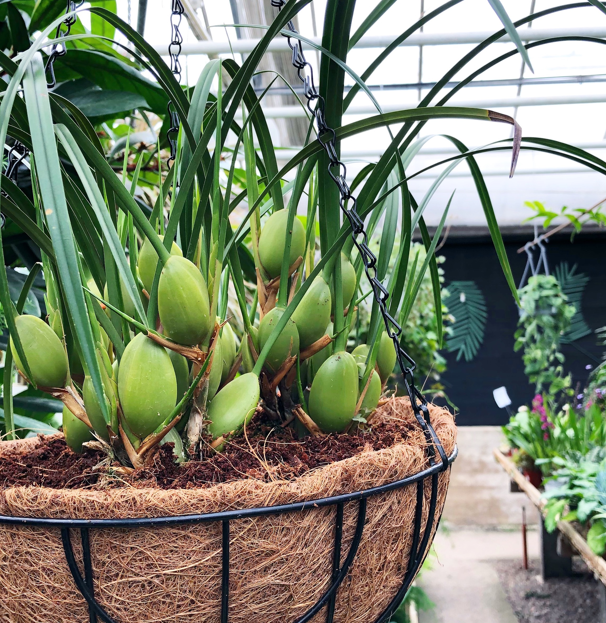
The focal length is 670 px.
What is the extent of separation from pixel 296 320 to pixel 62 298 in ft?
0.52

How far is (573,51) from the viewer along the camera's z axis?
16.6 ft

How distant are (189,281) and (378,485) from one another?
6.4 inches

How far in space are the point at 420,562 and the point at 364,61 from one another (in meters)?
4.36

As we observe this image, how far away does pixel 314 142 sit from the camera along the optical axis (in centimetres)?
45

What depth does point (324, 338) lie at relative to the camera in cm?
49

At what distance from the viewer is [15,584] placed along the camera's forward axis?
0.38 meters

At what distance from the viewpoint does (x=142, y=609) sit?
0.37 metres

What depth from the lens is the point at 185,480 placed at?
0.40m

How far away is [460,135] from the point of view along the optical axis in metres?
5.61

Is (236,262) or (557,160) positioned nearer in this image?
(236,262)

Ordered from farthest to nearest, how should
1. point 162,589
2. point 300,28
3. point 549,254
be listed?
1. point 549,254
2. point 300,28
3. point 162,589

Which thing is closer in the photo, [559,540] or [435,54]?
[559,540]

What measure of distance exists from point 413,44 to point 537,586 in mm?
2933

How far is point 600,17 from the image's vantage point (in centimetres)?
340

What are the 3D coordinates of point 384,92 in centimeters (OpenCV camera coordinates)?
(58, -156, 472)

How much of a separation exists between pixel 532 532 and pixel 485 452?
94 cm

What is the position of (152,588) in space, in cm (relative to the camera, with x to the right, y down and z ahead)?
(-8, 15, 36)

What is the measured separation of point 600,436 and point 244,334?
315cm

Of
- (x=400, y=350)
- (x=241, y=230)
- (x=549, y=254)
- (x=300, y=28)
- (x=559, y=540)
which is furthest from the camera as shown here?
(x=549, y=254)

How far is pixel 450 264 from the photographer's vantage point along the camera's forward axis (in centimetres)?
663

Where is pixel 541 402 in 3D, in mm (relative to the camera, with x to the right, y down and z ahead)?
(1534, 589, 4262)

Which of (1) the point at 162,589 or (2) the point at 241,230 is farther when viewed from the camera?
(2) the point at 241,230
